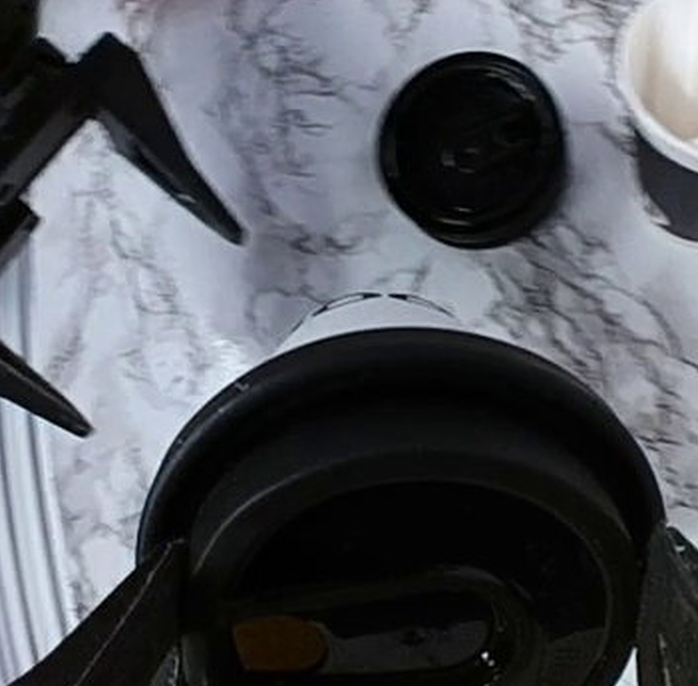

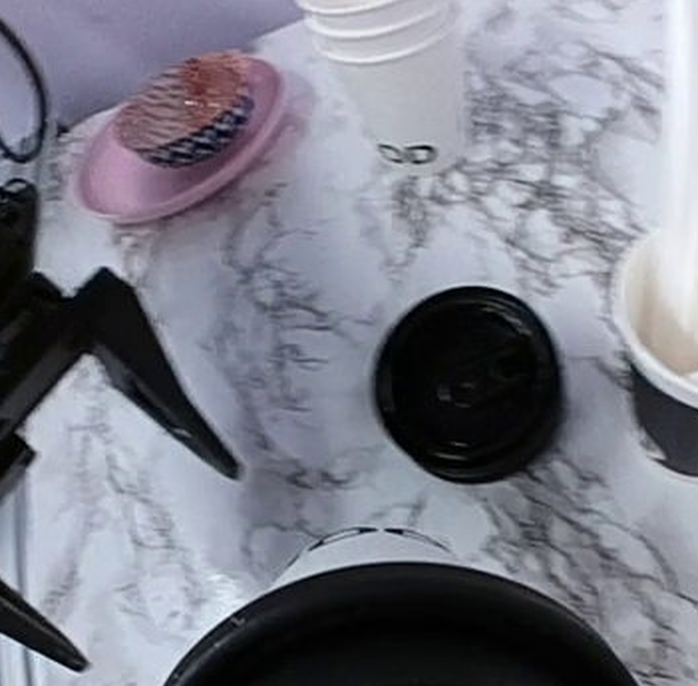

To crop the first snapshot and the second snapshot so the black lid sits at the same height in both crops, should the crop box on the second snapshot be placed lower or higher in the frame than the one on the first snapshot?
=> lower
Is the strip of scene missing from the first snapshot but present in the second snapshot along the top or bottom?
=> top
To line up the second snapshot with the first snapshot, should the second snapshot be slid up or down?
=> up
